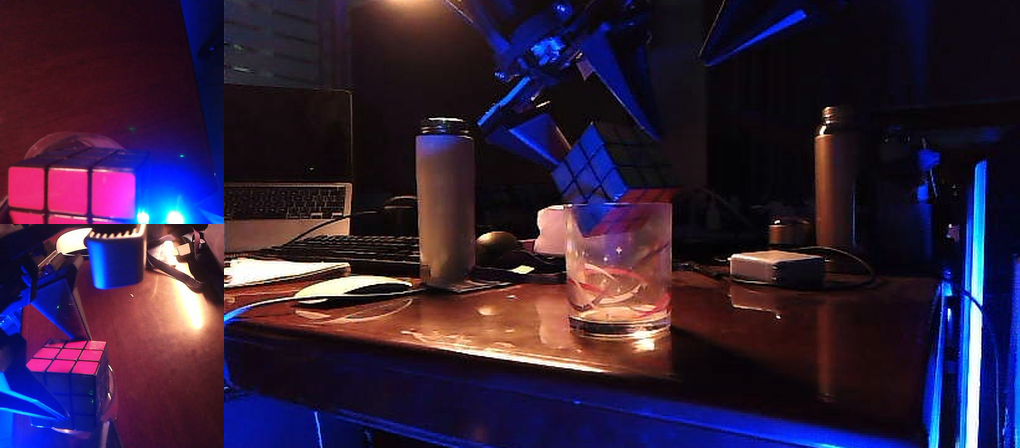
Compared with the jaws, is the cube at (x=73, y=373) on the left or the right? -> Left
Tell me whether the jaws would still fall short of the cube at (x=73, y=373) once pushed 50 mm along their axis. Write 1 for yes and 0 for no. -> 1
